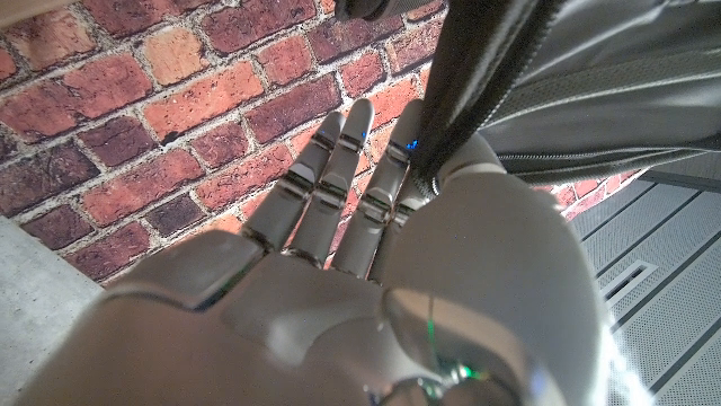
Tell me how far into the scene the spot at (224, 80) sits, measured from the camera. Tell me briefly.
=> Approximately 43.2 cm.
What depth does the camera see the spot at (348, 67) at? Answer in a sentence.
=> I'd estimate 48.4 cm.
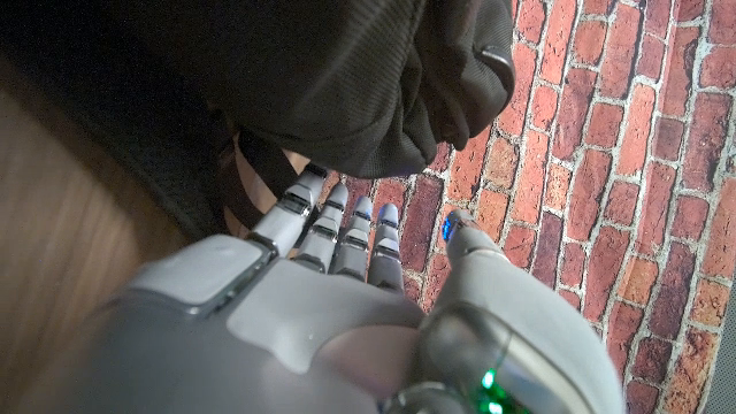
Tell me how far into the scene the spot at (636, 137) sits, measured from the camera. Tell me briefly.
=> Approximately 53.8 cm.
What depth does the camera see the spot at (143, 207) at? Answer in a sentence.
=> I'd estimate 12.7 cm.
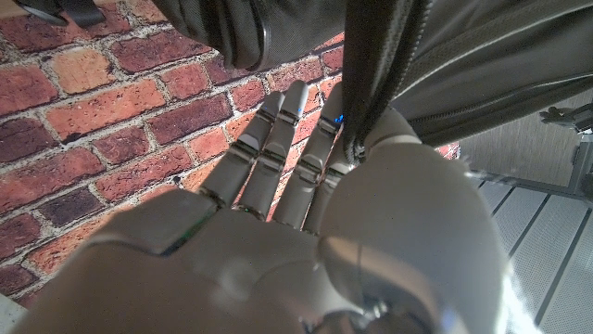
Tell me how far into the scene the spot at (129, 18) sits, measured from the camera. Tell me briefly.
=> Approximately 40.1 cm.
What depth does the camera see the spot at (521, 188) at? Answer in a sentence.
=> I'd estimate 176.4 cm.
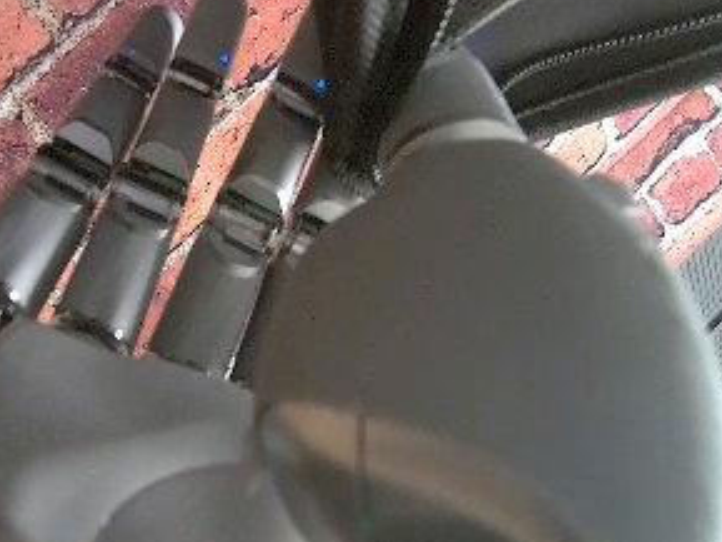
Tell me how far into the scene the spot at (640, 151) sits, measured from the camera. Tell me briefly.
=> Approximately 76.6 cm.
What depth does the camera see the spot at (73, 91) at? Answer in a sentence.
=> I'd estimate 44.7 cm.
